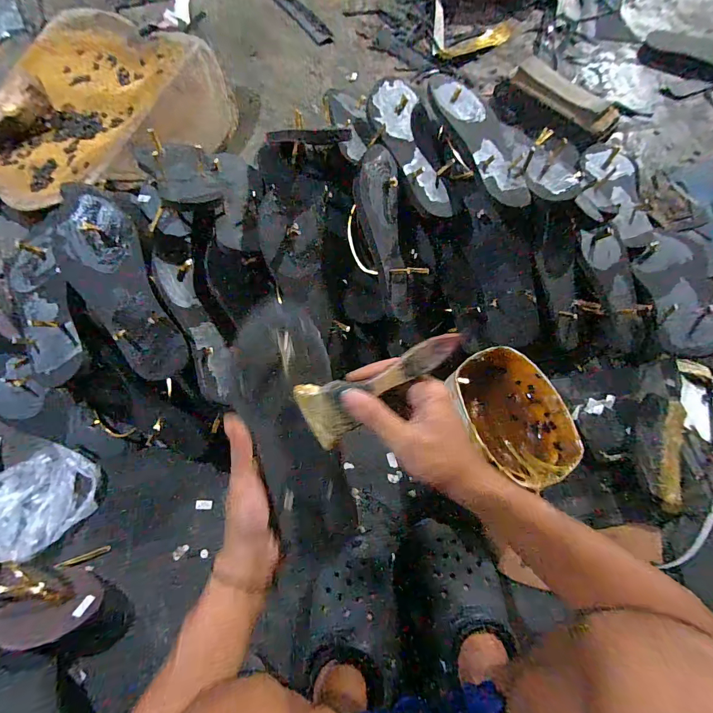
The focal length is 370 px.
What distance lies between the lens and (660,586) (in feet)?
0.941

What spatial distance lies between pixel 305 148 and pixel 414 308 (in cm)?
26.0

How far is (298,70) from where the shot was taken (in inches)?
31.94

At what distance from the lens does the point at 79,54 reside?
2.467 feet

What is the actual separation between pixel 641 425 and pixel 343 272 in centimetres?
50.5

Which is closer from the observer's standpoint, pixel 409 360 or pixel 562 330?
pixel 409 360

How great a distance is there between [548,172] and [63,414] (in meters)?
0.798

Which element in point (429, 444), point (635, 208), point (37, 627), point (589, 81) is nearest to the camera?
point (429, 444)

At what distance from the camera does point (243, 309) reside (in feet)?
1.548

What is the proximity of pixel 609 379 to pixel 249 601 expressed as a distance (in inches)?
22.88

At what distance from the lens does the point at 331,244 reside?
1.628 feet

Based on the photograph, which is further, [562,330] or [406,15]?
[406,15]

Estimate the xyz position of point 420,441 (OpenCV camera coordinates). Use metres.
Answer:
(0.052, 0.068, 0.296)

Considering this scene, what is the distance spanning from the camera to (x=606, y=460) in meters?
0.558

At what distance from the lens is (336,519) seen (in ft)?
1.083

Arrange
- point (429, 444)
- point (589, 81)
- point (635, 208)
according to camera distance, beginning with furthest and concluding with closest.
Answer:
1. point (589, 81)
2. point (635, 208)
3. point (429, 444)

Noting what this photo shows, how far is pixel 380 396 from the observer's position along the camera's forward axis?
1.011 ft

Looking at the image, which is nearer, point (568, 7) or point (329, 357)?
point (329, 357)

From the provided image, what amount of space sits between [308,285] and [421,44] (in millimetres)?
743

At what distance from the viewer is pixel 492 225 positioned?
0.513 metres

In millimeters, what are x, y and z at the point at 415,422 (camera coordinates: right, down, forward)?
(49, 55, 302)

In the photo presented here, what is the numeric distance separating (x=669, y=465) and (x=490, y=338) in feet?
1.041

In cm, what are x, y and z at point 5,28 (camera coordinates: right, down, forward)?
(-82.7, -77.4, 86.2)
